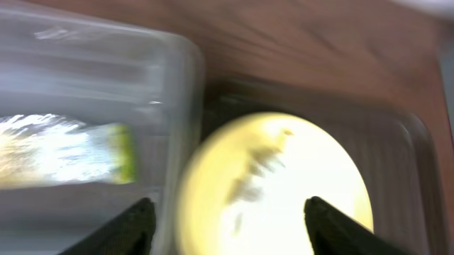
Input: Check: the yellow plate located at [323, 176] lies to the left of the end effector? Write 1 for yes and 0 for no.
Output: 0
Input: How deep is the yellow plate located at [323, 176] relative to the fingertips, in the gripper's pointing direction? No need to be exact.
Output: 5 inches
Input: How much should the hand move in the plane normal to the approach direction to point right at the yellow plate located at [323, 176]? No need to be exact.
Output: 4 inches right; 3 inches down
